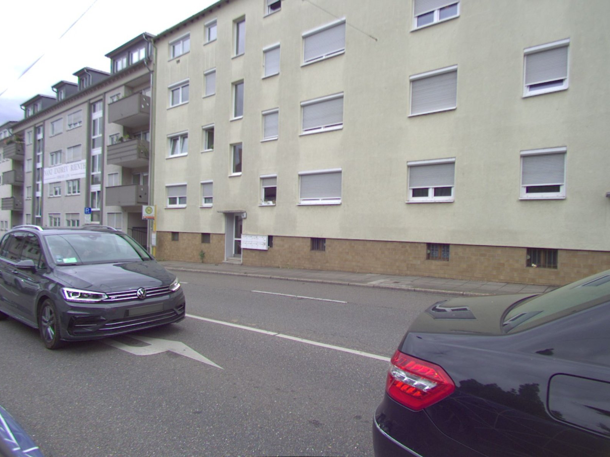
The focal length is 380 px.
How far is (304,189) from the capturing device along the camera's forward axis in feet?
53.1

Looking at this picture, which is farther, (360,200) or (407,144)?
(360,200)

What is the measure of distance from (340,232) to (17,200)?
1560 inches

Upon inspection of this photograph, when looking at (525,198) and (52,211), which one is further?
(52,211)

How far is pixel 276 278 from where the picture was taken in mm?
13901

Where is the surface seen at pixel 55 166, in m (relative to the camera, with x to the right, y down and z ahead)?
(-22.76, -5.46, 34.55)

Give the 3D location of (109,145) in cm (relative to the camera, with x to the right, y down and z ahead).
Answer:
(-1433, -594, 2769)

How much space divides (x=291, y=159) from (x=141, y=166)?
13.4 metres

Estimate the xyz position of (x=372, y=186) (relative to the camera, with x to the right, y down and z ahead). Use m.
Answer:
(2.47, -1.49, 14.00)

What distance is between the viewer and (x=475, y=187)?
11796 millimetres

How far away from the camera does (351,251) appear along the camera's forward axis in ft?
47.8

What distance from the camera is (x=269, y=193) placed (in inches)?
729

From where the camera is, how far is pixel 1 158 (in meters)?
45.6

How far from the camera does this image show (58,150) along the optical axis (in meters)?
33.7

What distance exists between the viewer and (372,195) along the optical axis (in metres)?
14.0

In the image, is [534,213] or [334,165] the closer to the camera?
[534,213]

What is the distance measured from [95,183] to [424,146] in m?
26.7

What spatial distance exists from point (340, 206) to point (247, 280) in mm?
4492

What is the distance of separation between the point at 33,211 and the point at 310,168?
34867mm

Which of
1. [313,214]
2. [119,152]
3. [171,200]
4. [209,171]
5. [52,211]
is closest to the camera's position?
[313,214]

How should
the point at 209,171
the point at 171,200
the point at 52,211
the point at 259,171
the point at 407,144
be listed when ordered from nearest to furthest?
the point at 407,144
the point at 259,171
the point at 209,171
the point at 171,200
the point at 52,211

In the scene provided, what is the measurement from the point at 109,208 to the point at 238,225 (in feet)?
42.2

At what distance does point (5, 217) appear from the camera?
144ft
